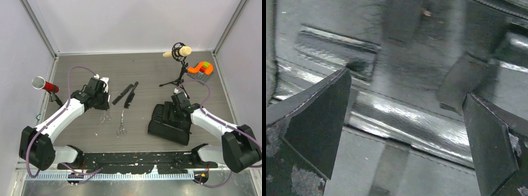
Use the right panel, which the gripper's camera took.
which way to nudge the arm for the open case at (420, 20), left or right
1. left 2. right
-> 2
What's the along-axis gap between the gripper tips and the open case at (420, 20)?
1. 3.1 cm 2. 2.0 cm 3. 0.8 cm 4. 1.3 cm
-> 1
